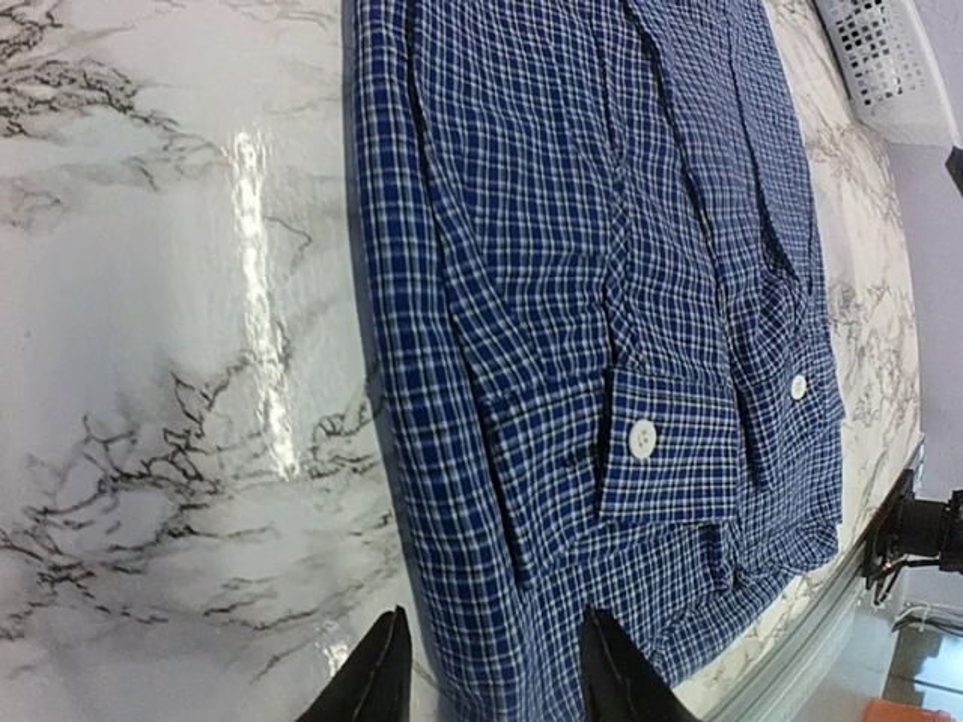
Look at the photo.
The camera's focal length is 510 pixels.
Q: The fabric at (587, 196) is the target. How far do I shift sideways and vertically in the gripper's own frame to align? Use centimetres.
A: right 3.0, up 7.4
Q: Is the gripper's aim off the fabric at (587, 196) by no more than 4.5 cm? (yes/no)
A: No.
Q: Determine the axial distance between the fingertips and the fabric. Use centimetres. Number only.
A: 10.2
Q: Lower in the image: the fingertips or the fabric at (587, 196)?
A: The fingertips.
